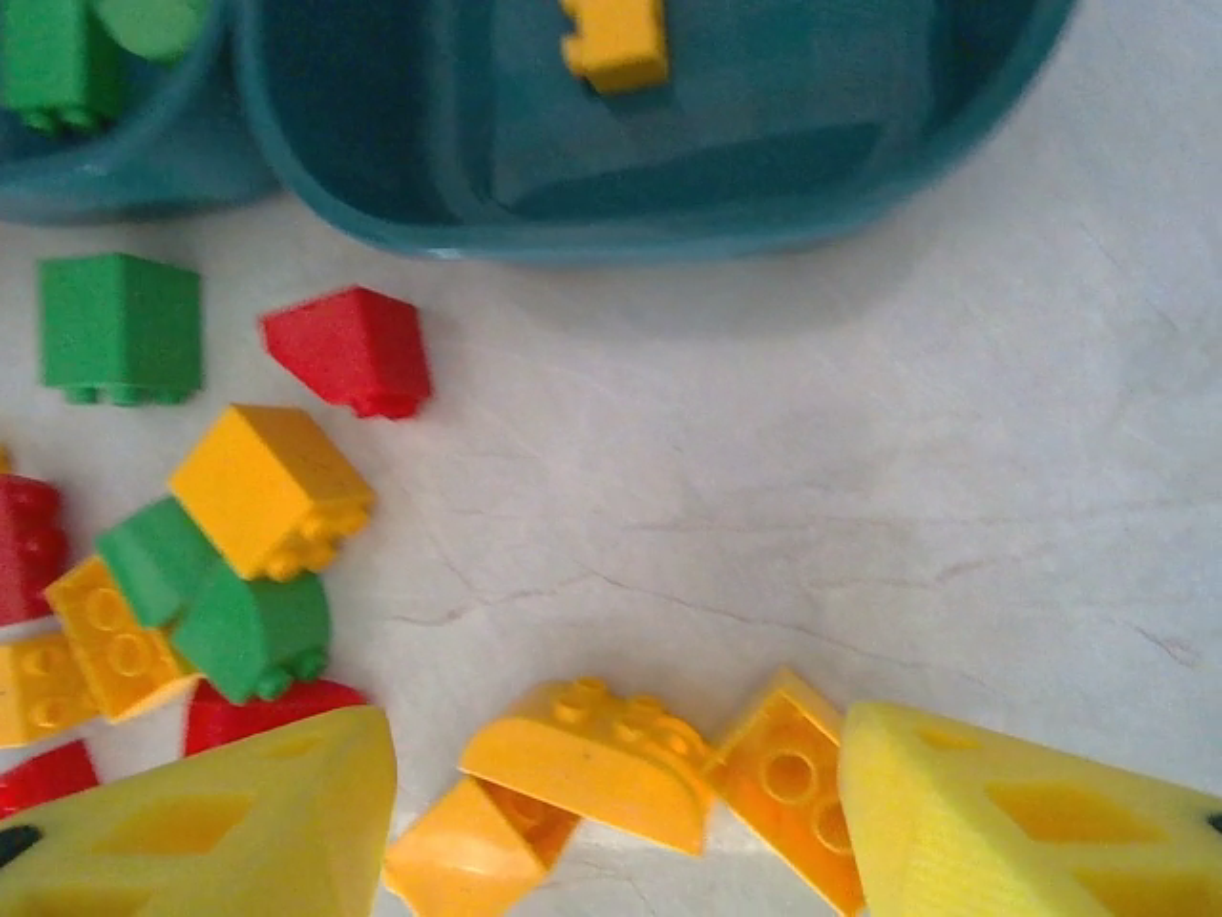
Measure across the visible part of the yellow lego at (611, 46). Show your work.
Real size: about 2.7 cm
Edges: (562, 48), (665, 44)
Size in pixels = sqrt((665 - 562)^2 + (48 - 44)^2) = 103 px
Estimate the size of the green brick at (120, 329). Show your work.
Real size: about 4.4 cm
Edges: (119, 253), (122, 403)
Size in pixels = sqrt((122 - 119)^2 + (403 - 253)^2) = 150 px
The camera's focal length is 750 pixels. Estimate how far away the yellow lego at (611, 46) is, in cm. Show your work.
Depth = focal length * real size / size in pixels = 750 * 2.7 / 103 = 19.7 cm
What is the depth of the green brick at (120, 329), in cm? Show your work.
Depth = focal length * real size / size in pixels = 750 * 4.4 / 150 = 22.0 cm
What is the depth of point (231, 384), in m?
0.242
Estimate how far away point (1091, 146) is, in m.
0.177
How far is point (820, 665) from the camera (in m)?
0.195
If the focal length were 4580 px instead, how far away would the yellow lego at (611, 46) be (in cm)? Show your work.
Depth = focal length * real size / size in pixels = 4580 * 2.7 / 103 = 120.1 cm
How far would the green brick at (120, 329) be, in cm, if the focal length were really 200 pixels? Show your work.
Depth = focal length * real size / size in pixels = 200 * 4.4 / 150 = 5.9 cm
